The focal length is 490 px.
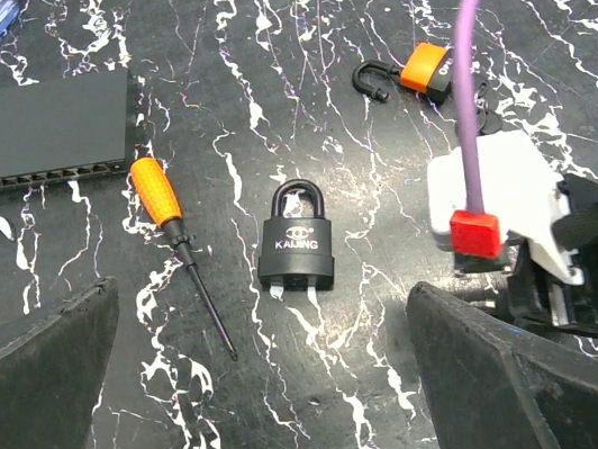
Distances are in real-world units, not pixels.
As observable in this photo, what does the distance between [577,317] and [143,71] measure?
42.0cm

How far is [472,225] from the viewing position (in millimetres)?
195

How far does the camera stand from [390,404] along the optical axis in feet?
1.11

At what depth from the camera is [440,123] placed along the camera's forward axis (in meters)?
0.42

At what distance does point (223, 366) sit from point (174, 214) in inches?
4.94

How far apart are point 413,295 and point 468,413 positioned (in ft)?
0.15

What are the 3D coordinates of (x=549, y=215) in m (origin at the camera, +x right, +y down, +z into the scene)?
(0.114, -0.004, 0.229)

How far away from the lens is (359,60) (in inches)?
17.99

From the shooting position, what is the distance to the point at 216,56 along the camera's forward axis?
0.47 metres

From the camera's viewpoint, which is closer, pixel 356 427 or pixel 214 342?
pixel 356 427

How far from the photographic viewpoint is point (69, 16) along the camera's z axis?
1.678 ft

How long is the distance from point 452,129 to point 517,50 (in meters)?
0.10

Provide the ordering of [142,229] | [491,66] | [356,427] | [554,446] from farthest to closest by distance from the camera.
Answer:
[491,66] > [142,229] > [356,427] > [554,446]

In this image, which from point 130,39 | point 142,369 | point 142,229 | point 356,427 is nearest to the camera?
point 356,427

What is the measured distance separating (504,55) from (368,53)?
0.12 m

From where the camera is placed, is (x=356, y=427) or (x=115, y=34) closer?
(x=356, y=427)

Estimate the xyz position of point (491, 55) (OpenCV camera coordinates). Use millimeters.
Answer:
(172, -151, 446)

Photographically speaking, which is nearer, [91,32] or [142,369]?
[142,369]

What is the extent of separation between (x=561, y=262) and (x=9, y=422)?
22.1 centimetres

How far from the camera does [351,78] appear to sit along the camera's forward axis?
0.45 m

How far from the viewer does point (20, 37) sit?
0.51m

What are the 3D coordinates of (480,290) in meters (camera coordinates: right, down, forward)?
(0.133, 0.049, 0.365)

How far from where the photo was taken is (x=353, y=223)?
39.3 centimetres
